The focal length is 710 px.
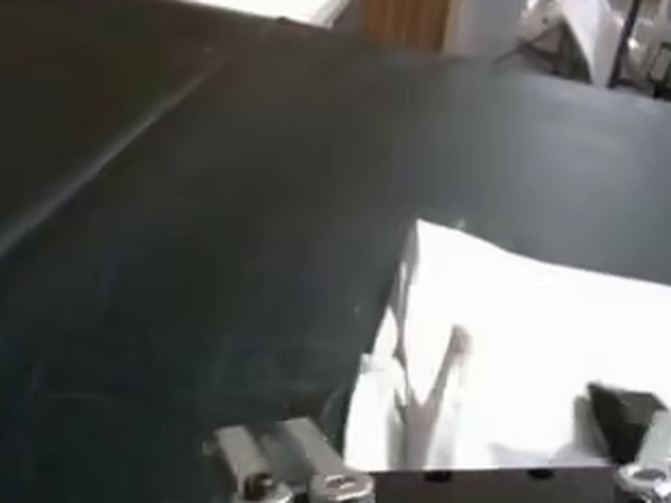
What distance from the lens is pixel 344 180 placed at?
1.226 ft

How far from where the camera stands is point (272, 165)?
1.242 ft

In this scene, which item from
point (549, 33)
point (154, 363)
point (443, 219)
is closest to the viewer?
point (154, 363)

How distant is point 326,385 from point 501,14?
459.1 cm

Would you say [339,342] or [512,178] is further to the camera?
[512,178]

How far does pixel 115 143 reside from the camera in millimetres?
379

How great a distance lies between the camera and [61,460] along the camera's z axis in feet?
0.690

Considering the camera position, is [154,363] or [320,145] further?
[320,145]

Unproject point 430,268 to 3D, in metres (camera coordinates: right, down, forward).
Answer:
(0.040, 0.007, 0.296)

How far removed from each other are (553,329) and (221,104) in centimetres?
25.2

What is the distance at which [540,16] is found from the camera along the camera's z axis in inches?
153.05

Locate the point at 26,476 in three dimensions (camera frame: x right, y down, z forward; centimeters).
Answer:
(-8.1, 6.0, 20.6)

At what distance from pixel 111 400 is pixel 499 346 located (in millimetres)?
138

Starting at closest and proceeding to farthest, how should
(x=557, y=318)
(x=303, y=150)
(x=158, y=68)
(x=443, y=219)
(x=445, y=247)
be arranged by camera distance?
(x=557, y=318), (x=445, y=247), (x=443, y=219), (x=303, y=150), (x=158, y=68)

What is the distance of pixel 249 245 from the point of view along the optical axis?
0.313m

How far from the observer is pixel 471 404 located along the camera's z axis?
0.251m

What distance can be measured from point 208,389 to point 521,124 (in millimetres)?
317

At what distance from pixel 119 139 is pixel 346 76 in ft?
0.601

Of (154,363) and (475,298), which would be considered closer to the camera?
(154,363)

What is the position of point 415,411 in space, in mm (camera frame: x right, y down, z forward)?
(29, 56, 249)

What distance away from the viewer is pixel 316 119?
1.428 ft

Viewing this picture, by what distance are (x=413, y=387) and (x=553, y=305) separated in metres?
0.076

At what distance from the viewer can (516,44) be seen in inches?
149.99
